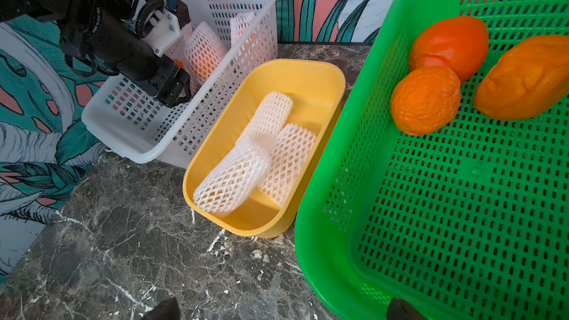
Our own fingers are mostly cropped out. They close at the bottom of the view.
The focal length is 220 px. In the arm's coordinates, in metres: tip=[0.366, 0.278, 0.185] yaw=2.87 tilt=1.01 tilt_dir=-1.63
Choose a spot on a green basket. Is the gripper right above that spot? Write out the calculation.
Green basket: at (475, 222)
Going straight down, the gripper lands at: (331, 315)
Gap right in the picture ≈ 0.158 m
Gap up in the picture ≈ 0.079 m
Picture right, in the arm's axes = (cos(yaw), sin(yaw)) = (cos(2.87), sin(2.87)) = (-0.963, 0.268)
Picture up, in the arm's axes = (-sin(yaw), cos(yaw)) = (-0.268, -0.963)
Move = gap right × picture right + gap up × picture up = 0.158 × (-0.963, 0.268) + 0.079 × (-0.268, -0.963) = (-0.173, -0.034) m
Goal = tip + move = (0.366, 0.278) + (-0.173, -0.034) = (0.193, 0.244) m
Length of the move = √((-0.173)² + (-0.034)²) = 0.176 m
Lined up (within 0.02 m)? 0.176 ≥ 0.02, so no
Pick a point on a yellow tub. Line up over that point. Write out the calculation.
Yellow tub: at (308, 76)
Going straight down, the gripper lands at: (331, 315)
Gap right in the picture ≈ 0.005 m (measured in the arm's xy plane; from this camera angle, the point appears left of the landing spot)
Gap up in the picture ≈ 0.290 m
Picture right, in the arm's axes = (cos(yaw), sin(yaw)) = (cos(2.87), sin(2.87)) = (-0.963, 0.268)
Picture up, in the arm's axes = (-sin(yaw), cos(yaw)) = (-0.268, -0.963)
Move = gap right × picture right + gap up × picture up = 0.005 × (-0.963, 0.268) + 0.290 × (-0.268, -0.963) = (-0.083, -0.278) m
Goal = tip + move = (0.366, 0.278) + (-0.083, -0.278) = (0.283, 0.000) m
Length of the move = √((-0.083)² + (-0.278)²) = 0.290 m
Already lined up (within 0.02 m)? 0.290 ≥ 0.02, so no
